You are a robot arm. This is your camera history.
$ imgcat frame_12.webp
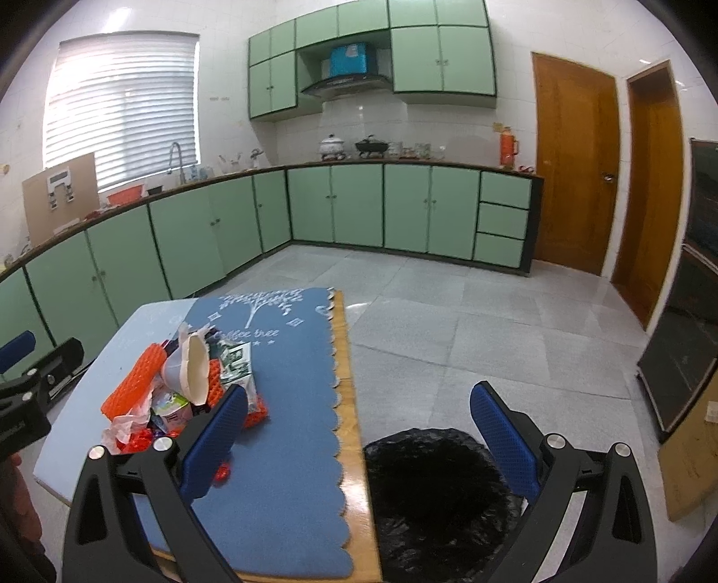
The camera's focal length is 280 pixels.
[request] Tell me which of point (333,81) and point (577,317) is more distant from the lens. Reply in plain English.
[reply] Point (333,81), I'd say.
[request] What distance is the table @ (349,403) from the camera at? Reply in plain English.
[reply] 0.346 metres or so.
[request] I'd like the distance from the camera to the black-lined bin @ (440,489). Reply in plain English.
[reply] About 0.504 metres from the camera.
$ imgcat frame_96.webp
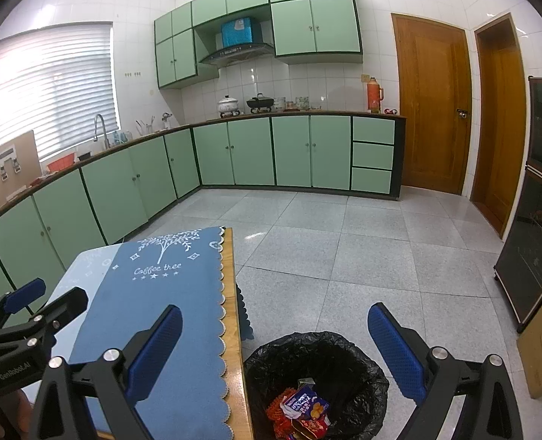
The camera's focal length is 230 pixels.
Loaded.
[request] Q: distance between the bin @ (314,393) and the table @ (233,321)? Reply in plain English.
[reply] About 0.406 metres apart.
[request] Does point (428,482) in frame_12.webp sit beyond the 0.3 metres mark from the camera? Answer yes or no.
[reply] yes
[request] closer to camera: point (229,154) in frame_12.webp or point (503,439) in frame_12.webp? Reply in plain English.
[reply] Going with point (503,439) in frame_12.webp.
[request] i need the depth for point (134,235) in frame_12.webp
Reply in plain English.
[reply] 1.135 metres from the camera.
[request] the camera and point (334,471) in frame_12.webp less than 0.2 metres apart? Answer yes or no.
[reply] no
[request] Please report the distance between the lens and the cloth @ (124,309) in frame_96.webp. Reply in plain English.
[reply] I'd estimate 0.374 metres.
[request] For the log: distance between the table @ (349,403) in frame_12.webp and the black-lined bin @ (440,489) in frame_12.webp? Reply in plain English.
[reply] Somewhere around 0.381 metres.
